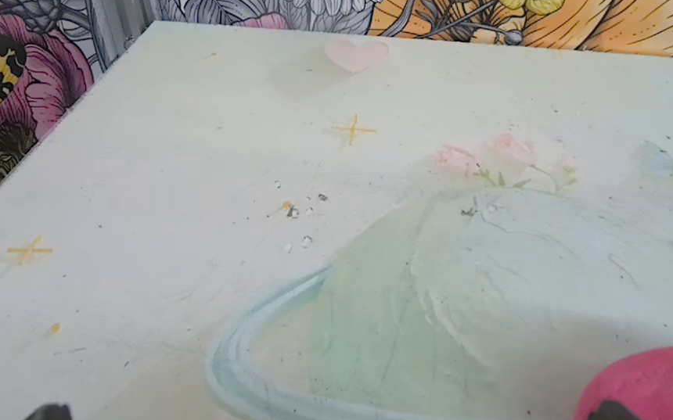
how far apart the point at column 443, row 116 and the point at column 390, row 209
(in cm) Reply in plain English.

Just about 9.0cm.

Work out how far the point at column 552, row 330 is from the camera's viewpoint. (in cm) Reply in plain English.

24.4cm, roughly.

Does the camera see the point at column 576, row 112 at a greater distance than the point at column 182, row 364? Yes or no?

Yes

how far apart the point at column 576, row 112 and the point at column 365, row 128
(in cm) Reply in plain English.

The distance is about 14.3cm.

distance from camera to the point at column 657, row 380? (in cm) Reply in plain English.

16.0cm or so.

